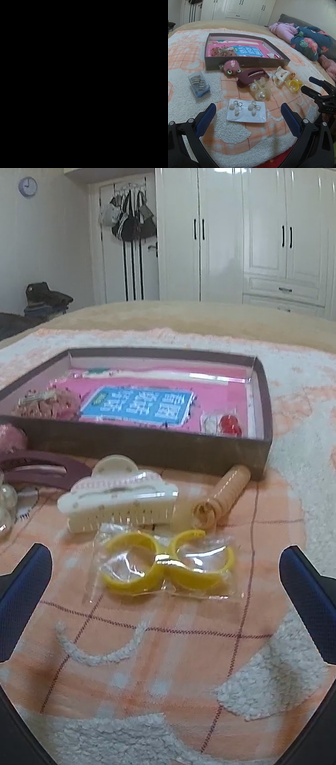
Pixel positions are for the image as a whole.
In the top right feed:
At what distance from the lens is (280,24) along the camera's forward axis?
2.635 feet

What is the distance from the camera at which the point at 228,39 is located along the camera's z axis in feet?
1.090

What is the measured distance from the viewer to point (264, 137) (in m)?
0.111

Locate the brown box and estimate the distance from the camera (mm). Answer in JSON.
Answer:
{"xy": [243, 63], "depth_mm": 207}

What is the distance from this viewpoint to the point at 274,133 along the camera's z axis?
11.8 cm

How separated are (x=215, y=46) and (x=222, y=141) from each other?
1.000 ft

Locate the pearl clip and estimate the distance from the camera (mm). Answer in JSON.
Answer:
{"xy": [259, 89], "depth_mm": 151}

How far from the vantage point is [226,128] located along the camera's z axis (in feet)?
0.346

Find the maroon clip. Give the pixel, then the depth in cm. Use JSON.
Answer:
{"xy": [250, 77], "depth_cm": 16.9}

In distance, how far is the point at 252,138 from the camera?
106 millimetres

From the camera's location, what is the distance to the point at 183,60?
0.552 feet

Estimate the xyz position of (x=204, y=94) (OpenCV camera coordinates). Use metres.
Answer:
(-0.088, 0.020, 0.128)

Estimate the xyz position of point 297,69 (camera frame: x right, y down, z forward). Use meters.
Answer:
(0.214, -0.065, 0.322)

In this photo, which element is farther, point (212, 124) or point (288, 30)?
point (288, 30)

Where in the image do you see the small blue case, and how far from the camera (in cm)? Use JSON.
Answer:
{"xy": [199, 84], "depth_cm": 11.9}

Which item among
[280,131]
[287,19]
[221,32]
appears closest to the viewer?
[280,131]

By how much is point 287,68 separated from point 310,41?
627 mm

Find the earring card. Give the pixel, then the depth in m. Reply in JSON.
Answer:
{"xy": [246, 112], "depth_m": 0.122}

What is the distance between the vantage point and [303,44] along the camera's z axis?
0.585m

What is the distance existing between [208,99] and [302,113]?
0.217 m

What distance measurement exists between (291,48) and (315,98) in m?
0.614

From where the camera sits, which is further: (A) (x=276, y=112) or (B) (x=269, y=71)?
(B) (x=269, y=71)
